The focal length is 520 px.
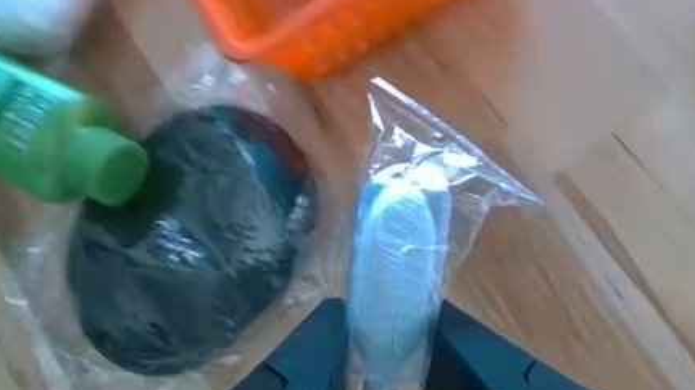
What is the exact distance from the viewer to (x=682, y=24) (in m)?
0.163

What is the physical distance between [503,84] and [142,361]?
144 mm

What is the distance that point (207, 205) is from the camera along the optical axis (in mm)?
160

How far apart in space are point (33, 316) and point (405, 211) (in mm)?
161

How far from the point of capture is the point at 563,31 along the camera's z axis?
0.169m

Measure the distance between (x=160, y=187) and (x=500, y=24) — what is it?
0.121 metres

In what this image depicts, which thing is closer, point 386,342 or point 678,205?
point 386,342

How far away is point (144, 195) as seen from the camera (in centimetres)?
16.6

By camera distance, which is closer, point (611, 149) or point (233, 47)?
point (233, 47)

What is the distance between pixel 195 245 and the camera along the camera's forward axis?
15.8 centimetres

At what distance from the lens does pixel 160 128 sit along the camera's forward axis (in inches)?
6.86

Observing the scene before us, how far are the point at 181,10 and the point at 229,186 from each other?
0.076 meters

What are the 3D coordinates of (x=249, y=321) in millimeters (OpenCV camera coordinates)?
(-30, 39, 159)

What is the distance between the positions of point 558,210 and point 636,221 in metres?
0.022

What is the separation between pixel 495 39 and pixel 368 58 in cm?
4.1

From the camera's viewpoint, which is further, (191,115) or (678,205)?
(191,115)

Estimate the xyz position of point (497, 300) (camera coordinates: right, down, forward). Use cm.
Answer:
(4.5, 3.2, 15.6)

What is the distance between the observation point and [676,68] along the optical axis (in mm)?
160

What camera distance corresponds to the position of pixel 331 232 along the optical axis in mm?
166

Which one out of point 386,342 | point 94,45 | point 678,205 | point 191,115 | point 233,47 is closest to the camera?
point 386,342

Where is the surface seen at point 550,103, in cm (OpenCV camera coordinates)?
(6.3, -2.8, 16.4)

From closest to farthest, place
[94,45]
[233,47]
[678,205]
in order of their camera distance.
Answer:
[233,47] < [678,205] < [94,45]

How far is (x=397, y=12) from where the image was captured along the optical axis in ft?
0.510
